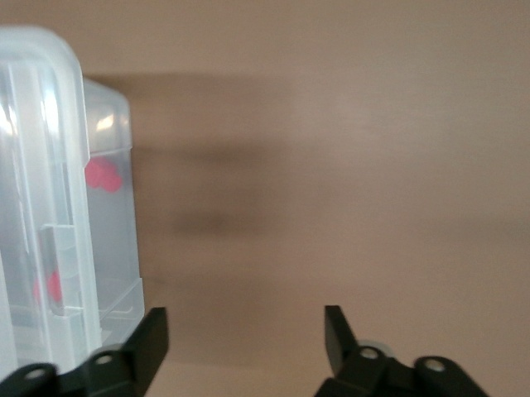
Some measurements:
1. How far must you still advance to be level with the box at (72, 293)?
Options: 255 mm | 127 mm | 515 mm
127 mm
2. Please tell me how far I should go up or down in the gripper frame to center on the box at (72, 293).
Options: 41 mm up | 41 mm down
41 mm down
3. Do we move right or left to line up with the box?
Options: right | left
left
